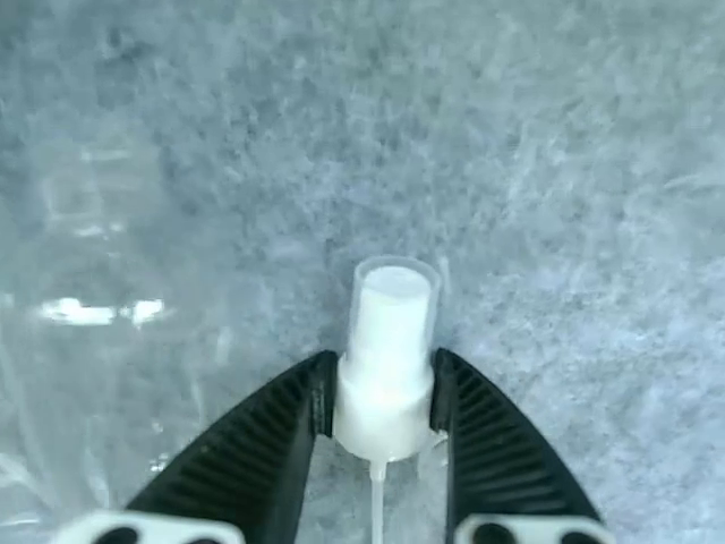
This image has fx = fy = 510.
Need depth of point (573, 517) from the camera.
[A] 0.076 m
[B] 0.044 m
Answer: [A] 0.076 m
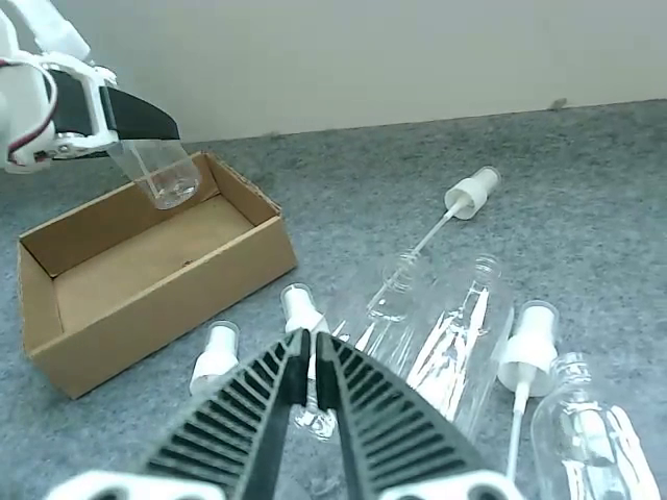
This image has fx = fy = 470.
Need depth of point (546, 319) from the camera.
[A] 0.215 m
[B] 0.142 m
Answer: [A] 0.215 m
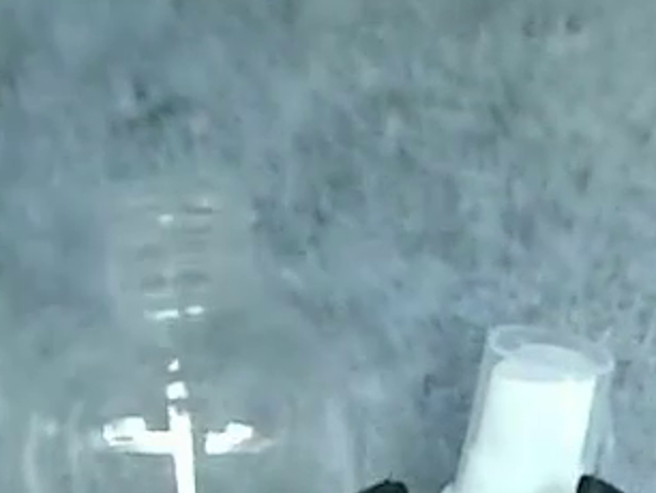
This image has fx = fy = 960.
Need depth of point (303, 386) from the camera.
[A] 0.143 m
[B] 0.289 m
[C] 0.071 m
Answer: [A] 0.143 m
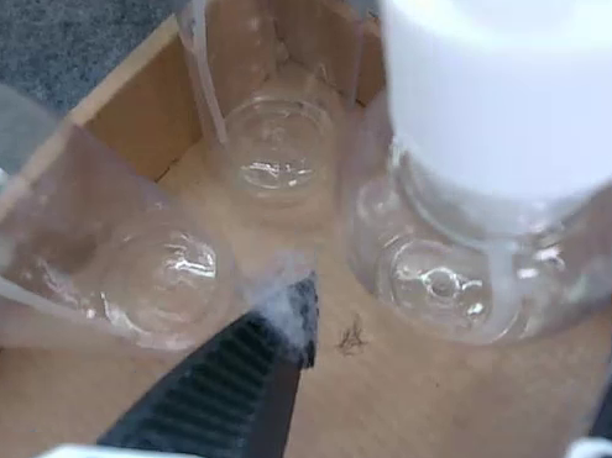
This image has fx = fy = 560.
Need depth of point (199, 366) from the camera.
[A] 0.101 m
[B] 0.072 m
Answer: [A] 0.101 m
